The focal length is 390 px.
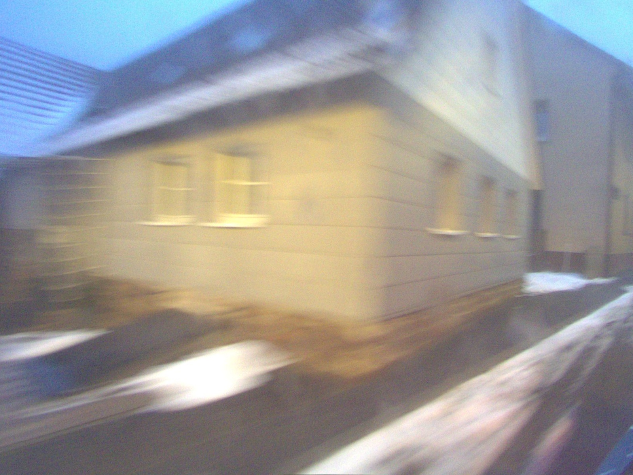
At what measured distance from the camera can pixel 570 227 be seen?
13263 mm

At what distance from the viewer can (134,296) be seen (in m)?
6.26

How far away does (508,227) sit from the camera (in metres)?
7.59

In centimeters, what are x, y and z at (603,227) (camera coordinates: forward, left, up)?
(1259, -940, 30)

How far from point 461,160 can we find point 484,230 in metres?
1.41

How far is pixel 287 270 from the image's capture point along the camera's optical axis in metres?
4.23

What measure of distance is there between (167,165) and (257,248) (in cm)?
255

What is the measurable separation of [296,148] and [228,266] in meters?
1.67

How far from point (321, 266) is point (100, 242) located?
5.07 metres

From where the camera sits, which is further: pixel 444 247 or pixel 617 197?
pixel 617 197

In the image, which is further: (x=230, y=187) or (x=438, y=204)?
(x=230, y=187)

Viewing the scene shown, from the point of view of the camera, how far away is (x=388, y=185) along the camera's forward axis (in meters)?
3.77

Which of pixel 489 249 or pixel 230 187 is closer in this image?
pixel 230 187

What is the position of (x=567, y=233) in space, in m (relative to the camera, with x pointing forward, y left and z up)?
(13.33, -8.68, 0.13)

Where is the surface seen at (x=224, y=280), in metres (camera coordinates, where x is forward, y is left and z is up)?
(4.89, 1.13, -0.50)

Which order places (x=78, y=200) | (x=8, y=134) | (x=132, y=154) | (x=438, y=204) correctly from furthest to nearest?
(x=8, y=134) → (x=78, y=200) → (x=132, y=154) → (x=438, y=204)

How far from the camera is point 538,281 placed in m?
9.90

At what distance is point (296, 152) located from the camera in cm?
418

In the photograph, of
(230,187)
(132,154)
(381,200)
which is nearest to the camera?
(381,200)

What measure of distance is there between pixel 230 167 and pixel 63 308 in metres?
4.09

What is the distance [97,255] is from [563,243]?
552 inches

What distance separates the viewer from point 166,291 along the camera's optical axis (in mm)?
5721

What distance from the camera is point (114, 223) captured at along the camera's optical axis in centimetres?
685
